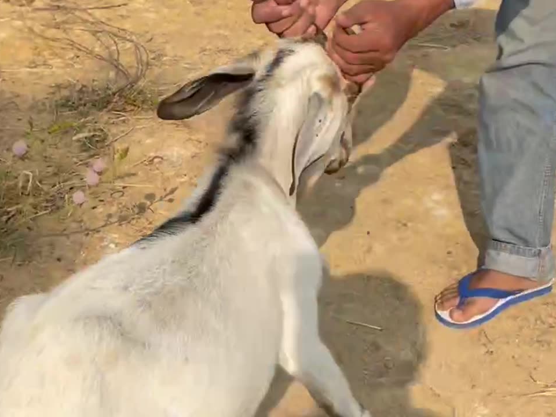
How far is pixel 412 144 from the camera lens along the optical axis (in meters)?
4.60

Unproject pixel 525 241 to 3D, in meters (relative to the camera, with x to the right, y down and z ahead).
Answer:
(0.95, 0.13, 3.41)

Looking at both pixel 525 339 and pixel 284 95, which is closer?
pixel 284 95

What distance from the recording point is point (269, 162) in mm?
2875

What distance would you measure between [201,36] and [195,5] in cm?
50

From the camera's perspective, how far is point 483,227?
4.02 metres

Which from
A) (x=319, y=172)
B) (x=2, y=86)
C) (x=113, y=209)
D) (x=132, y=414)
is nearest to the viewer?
(x=132, y=414)

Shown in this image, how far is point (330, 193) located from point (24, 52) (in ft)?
7.46

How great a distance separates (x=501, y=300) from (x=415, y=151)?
1.24 m

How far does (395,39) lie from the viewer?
112 inches

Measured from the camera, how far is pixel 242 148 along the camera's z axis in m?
2.85

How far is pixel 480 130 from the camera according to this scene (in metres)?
3.38

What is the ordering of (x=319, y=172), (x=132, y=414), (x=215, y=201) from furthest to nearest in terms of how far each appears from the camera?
(x=319, y=172)
(x=215, y=201)
(x=132, y=414)

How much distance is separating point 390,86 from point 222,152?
2443 millimetres

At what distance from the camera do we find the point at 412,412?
3.07 m

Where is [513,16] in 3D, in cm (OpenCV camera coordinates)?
(83, -68, 316)

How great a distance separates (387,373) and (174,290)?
3.97 ft

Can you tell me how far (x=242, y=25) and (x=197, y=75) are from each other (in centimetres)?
78

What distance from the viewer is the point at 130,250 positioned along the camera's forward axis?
2.45 meters

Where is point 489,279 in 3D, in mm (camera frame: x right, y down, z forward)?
(832, 279, 3497)

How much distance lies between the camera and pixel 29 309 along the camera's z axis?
2419 mm

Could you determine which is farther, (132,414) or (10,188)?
(10,188)

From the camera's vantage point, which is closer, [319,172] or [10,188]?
[319,172]
